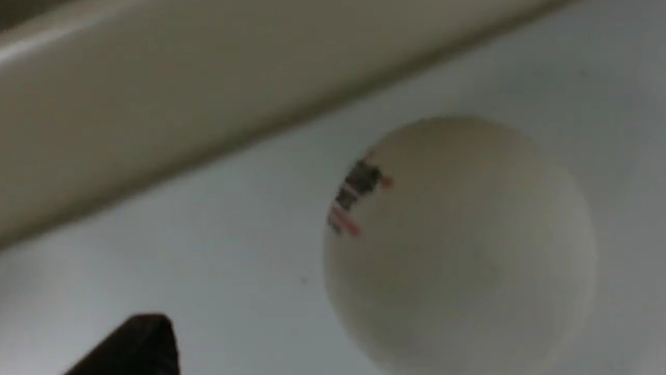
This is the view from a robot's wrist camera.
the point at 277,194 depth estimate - 0.160 metres.
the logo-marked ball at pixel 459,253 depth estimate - 0.125 metres.
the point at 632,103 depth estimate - 0.158 metres.
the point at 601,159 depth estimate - 0.158 metres.
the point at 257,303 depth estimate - 0.160 metres.
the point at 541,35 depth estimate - 0.158 metres.
